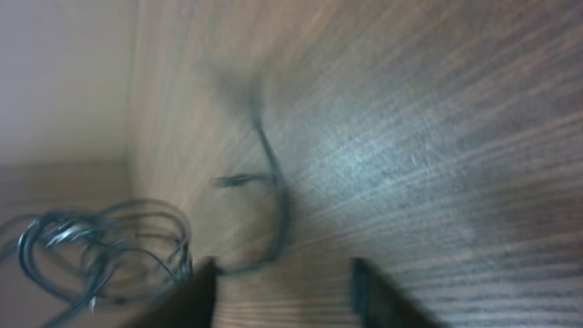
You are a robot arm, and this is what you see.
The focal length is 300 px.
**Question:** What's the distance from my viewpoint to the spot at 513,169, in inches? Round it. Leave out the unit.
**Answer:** 3

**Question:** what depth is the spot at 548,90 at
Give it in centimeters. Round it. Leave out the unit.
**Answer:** 8

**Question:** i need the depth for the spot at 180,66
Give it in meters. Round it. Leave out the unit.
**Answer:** 0.35

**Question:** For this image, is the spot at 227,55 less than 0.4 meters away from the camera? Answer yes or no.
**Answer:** Yes.

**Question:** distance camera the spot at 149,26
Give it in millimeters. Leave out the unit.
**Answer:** 468

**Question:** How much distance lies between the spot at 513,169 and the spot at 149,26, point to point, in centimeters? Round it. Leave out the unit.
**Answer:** 53

